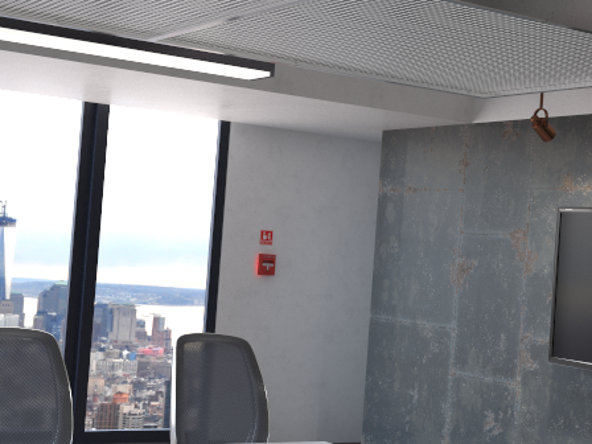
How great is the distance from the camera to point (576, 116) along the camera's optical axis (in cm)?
737

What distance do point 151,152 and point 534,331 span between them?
319cm

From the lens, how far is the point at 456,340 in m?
8.14

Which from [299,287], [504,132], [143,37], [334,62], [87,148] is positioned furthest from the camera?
[299,287]

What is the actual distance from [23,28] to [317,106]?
290 cm

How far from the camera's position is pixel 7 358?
467cm

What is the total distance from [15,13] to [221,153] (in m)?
5.27

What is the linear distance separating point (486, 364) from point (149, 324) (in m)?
2.61

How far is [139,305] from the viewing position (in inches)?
349

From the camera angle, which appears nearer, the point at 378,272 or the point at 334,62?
the point at 334,62

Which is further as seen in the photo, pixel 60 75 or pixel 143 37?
pixel 60 75

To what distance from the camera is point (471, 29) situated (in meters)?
3.79

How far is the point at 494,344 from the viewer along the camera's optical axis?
25.7ft

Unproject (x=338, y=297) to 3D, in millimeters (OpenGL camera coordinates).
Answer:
(356, -635, -9856)

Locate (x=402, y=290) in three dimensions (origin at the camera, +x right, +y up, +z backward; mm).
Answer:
(777, -498, -8662)

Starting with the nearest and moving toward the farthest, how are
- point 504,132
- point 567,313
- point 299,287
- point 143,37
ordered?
point 143,37 < point 567,313 < point 504,132 < point 299,287

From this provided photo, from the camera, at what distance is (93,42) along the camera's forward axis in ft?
17.9

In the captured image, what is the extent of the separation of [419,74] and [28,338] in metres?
1.93

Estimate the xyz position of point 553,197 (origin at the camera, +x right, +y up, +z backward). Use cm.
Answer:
(162, 16, -749)

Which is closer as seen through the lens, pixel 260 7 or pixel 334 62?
pixel 260 7

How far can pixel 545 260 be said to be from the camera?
7.50 metres

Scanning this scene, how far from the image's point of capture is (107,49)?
18.0ft

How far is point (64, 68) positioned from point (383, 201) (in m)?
3.02
